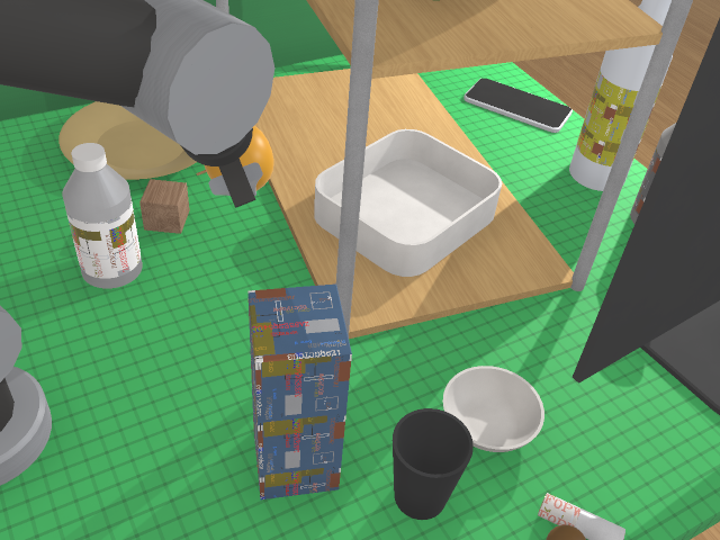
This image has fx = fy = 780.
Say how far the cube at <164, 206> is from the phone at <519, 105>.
Just about 0.556 m.
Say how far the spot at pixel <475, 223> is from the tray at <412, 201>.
Just about 0.091 m.
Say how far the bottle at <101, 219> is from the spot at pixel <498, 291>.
Just about 0.421 m.
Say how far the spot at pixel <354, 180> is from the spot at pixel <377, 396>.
Just about 0.223 m.
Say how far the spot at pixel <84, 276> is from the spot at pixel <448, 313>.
Just about 0.388 m.
